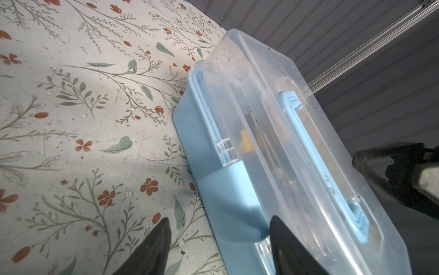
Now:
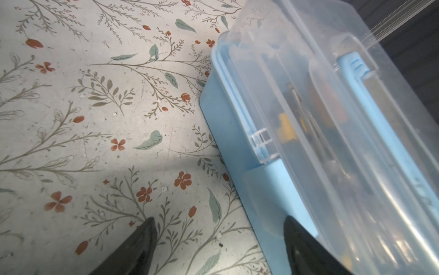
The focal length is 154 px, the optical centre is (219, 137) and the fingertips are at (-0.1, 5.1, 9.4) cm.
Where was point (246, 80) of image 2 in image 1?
[217, 99]
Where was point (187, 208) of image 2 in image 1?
[151, 214]
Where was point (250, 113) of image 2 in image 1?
[217, 126]
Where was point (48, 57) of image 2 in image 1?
[16, 50]
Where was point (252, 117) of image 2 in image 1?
[219, 130]
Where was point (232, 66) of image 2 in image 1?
[205, 88]
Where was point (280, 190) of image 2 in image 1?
[240, 188]
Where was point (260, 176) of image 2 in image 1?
[222, 176]
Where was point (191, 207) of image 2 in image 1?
[156, 214]
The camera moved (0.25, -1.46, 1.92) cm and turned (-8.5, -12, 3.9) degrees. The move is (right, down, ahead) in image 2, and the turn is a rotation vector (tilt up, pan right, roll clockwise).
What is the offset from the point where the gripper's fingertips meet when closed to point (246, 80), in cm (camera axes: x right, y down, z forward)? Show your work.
Same point in image 1: (217, 99)
Lens distortion: small
Corrected for the turn = (217, 99) rotated by (8.5, 12, -3.9) degrees = (247, 72)
Disparity in y = 72 - 80 = -8 px, too small to triangulate
Depth by eye ≈ 11.8 cm
Right of the camera ≈ 2.1 cm
Down from the camera ≈ -4.1 cm
Offset = (right, down, depth) - fingertips = (2.1, -4.1, 11.8) - (-0.1, 5.1, 9.4) = (2.2, -9.2, 2.4) cm
Between the fingers? no
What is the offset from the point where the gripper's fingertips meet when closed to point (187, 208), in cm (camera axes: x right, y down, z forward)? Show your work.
Same point in image 1: (151, 214)
Lens distortion: small
Corrected for the turn = (151, 214) rotated by (8.5, 12, -3.9) degrees = (193, 186)
Disparity in y = 186 - 208 = -22 px
Pixels from centre = 186 - 137 = 49 px
Depth = (focal length · move down - pixels from centre · move ahead) / disparity = (154 · (-1.46) - 49 · 1.92) / (-22) = (-224.84 - 94.08) / (-22) = -318.92 / (-22) = 14.5 cm
Right of the camera ≈ -3.0 cm
Down from the camera ≈ 6.2 cm
Offset = (right, down, depth) - fingertips = (-3.0, 6.2, 14.5) - (-0.1, 5.1, 9.4) = (-2.9, 1.1, 5.1) cm
Between the fingers? no
